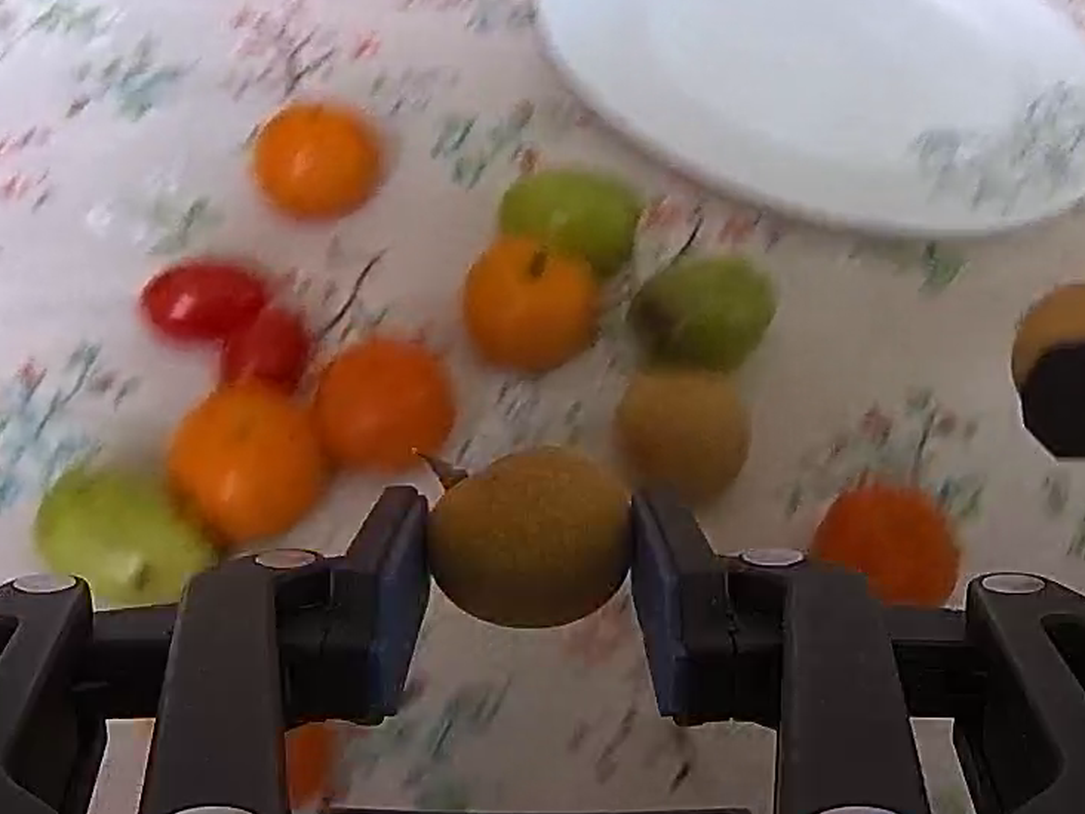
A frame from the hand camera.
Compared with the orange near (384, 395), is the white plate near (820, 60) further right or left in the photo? Right
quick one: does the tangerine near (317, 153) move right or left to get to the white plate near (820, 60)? Right
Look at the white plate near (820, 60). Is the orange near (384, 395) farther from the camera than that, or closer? Closer
